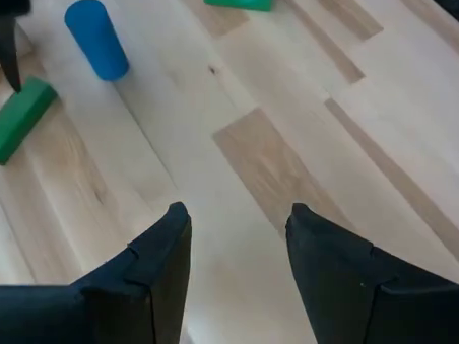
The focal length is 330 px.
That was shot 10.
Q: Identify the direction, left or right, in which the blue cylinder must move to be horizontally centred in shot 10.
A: right
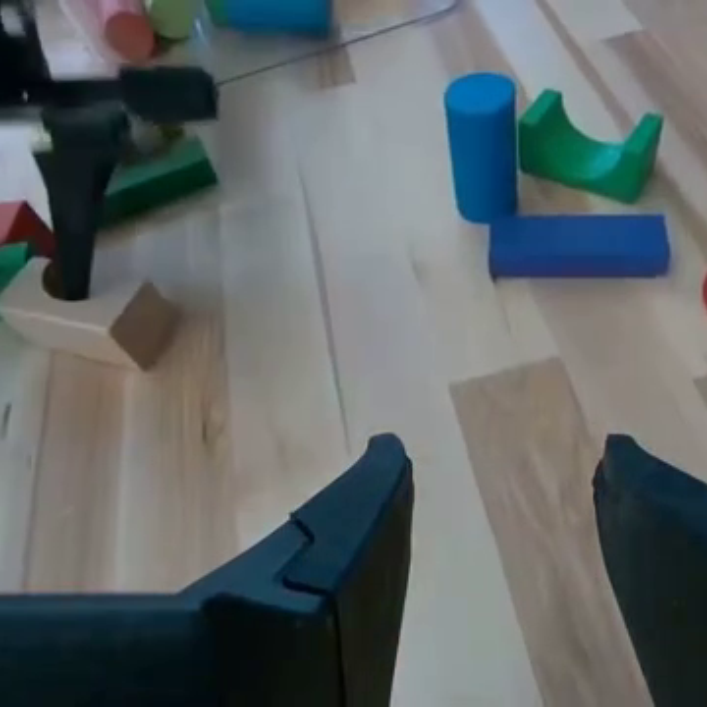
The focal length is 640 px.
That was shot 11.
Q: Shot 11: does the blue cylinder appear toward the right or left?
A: right
